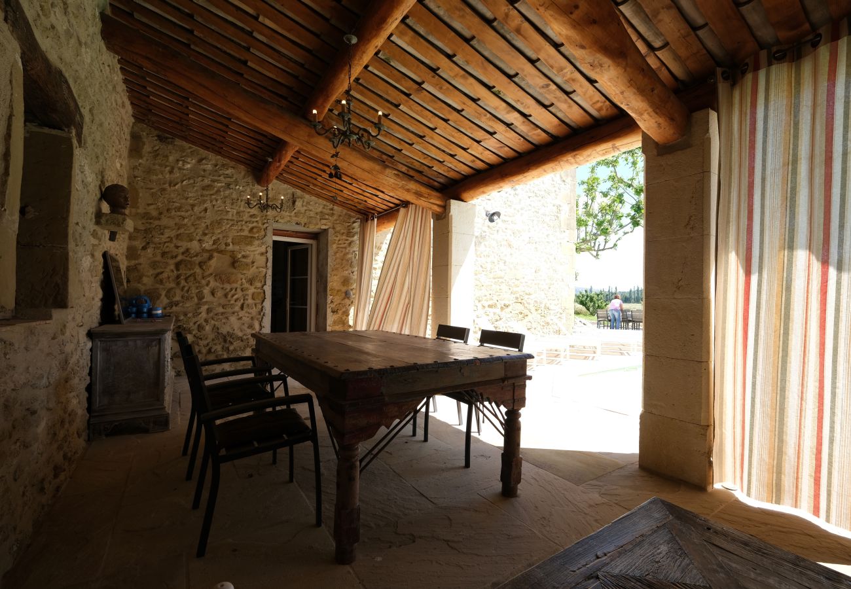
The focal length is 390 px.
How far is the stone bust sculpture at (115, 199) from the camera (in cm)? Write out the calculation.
Edge pixels: (115, 183), (115, 213)
True size ≈ 24.3 cm
Size in pixels = 213 − 183 = 30 px
Distance = focal length × true size / size in pixels = 390 × 24.3 / 30 = 315.9 cm
